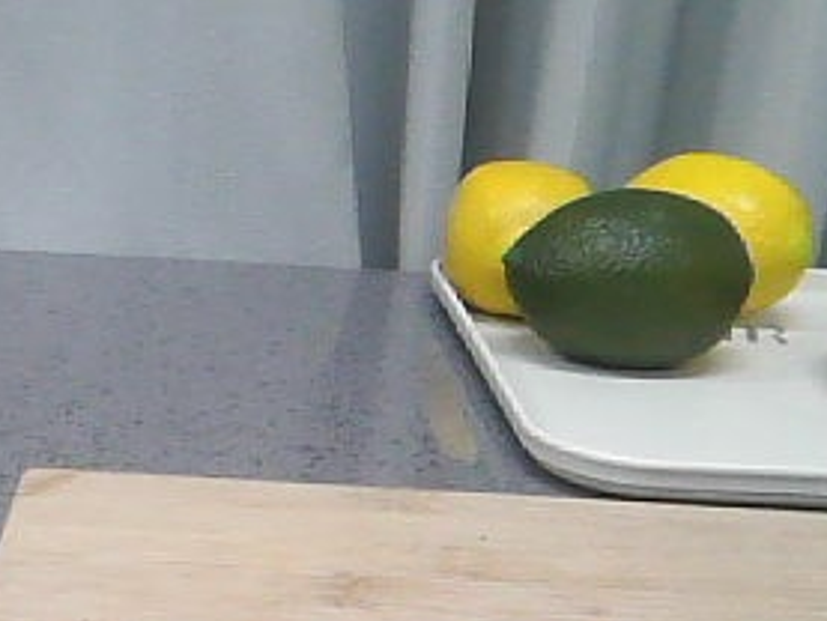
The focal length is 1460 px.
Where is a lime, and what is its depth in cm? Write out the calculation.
Pixel: (628, 279)
Edge pixels: (509, 279), (750, 279)
Apparent size = 750 - 509 = 241 px
True size ≈ 8.4 cm
Depth = focal length × true size / apparent size = 1460 × 8.4 / 241 = 50.9 cm
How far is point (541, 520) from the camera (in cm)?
37.4
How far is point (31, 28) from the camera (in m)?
0.645
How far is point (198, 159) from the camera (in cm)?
67.3
